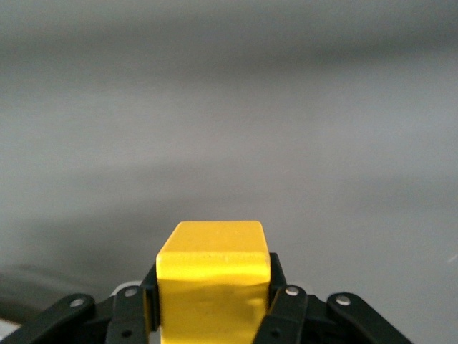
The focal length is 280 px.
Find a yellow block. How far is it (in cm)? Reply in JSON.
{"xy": [212, 275], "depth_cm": 11.5}
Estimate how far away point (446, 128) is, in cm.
39.2
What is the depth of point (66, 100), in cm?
44.1
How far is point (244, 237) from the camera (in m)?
0.14
